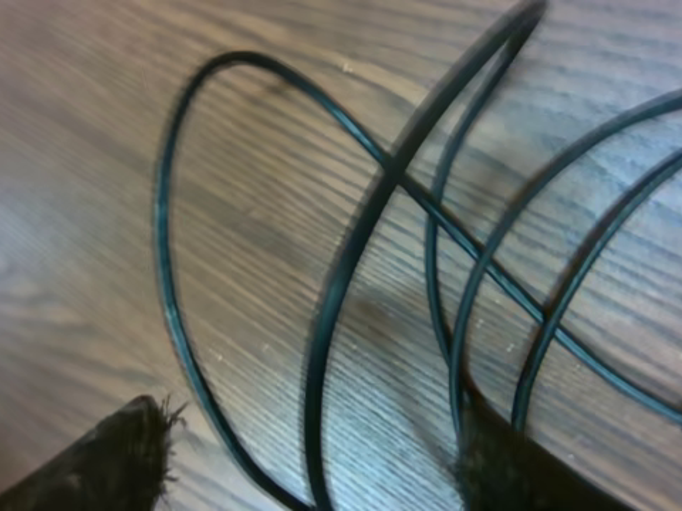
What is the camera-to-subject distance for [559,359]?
156 mm

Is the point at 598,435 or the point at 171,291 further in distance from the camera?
the point at 171,291

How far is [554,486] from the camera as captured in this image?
6.2cm

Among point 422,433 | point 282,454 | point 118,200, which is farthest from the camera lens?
point 118,200

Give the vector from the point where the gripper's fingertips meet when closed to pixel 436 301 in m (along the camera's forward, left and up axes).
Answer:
(0.073, -0.039, 0.018)

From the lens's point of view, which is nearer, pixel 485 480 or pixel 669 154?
pixel 485 480

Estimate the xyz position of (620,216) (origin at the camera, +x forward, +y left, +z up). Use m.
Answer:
(0.147, -0.087, 0.012)

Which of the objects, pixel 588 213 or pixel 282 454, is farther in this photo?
pixel 282 454

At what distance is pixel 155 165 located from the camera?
0.679 ft

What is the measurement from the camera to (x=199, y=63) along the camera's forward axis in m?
0.196

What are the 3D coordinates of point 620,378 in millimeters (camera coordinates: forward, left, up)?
(149, -88, -39)

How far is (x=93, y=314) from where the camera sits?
0.226 m

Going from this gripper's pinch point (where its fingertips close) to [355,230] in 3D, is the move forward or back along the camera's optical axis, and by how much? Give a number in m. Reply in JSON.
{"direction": "forward", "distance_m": 0.082}

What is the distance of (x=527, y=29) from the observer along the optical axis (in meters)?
0.152

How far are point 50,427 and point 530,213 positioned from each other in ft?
0.856

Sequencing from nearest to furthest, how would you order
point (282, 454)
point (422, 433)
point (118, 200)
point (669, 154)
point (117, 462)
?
point (117, 462) → point (669, 154) → point (422, 433) → point (282, 454) → point (118, 200)

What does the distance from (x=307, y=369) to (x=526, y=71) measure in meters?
0.134

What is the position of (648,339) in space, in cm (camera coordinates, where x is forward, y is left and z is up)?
(14.7, -9.5, -2.6)

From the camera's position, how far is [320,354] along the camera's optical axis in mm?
185

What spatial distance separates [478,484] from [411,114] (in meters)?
0.124

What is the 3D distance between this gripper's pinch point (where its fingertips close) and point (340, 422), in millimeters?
95

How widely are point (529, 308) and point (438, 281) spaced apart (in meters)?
0.031

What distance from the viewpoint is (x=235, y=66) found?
7.47 inches

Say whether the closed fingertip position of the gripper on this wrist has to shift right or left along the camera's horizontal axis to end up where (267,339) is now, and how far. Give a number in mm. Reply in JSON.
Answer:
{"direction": "left", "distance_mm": 26}

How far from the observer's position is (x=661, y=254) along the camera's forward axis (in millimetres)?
144

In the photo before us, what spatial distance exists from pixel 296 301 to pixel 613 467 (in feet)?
0.401

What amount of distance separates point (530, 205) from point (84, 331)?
215mm
